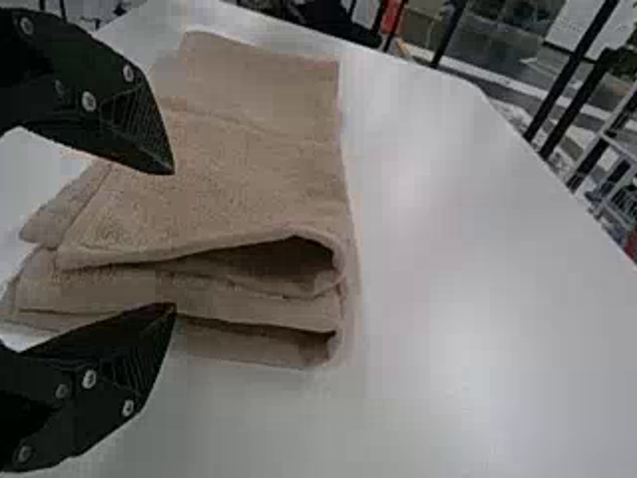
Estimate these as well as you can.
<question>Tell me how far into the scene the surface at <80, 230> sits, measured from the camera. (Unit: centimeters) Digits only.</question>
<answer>21.8</answer>
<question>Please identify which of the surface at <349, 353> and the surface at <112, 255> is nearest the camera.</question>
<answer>surface at <112, 255></answer>
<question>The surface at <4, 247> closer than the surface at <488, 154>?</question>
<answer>yes</answer>
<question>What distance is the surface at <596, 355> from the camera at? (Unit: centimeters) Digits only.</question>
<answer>29.4</answer>
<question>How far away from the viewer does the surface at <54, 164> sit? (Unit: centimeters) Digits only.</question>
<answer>28.8</answer>
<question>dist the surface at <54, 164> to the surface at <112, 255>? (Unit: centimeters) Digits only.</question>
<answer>12.8</answer>
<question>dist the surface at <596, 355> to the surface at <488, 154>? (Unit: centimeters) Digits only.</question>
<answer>32.0</answer>
